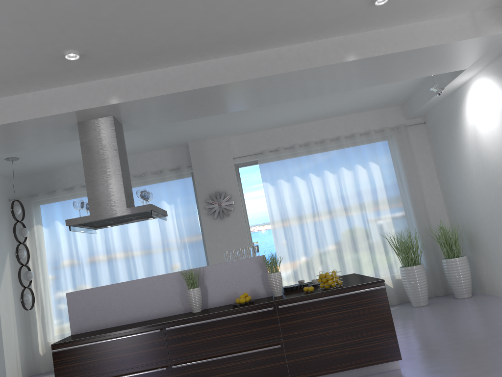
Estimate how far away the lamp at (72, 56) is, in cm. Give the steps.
Opposite edges: (64, 55), (79, 55)
Actual size ≈ 14.2 cm
Size in the image = 79 - 64 = 15 px
Focal length ≈ 430 px
Depth = focal length × actual size / size in the image = 430 × 14.2 / 15 = 407.1 cm
